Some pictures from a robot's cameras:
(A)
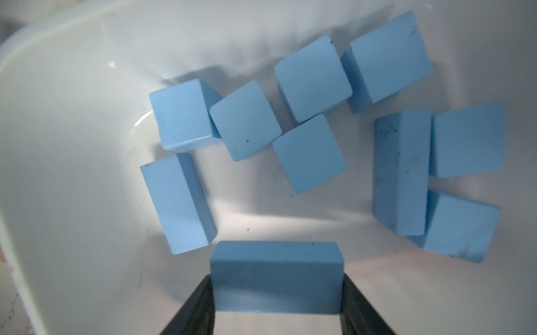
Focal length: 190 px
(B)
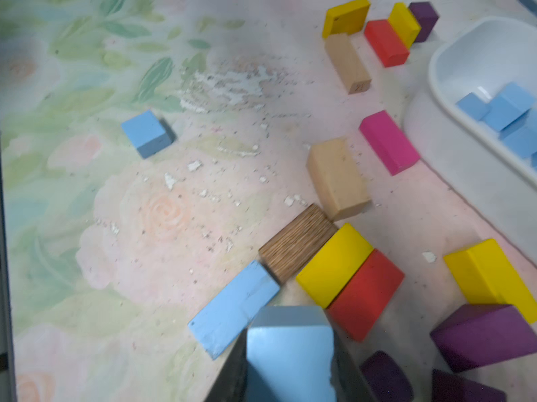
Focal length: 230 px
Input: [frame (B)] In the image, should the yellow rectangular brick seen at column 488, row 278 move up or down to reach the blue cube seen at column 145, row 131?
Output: up
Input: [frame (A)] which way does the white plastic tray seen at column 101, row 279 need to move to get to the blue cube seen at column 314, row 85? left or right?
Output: right
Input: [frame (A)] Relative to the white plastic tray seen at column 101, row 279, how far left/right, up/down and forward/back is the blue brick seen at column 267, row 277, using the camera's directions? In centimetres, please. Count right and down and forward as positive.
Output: (9.5, -1.4, -2.4)
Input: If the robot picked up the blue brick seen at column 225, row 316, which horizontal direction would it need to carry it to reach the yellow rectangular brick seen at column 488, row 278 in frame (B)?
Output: right
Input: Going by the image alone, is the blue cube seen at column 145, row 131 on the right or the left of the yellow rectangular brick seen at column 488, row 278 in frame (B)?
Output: left
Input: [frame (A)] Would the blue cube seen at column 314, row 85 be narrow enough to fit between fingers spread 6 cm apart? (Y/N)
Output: Y
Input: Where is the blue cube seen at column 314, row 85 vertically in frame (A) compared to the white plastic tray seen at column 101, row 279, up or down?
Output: up
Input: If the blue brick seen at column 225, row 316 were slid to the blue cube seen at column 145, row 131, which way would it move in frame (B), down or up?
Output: up
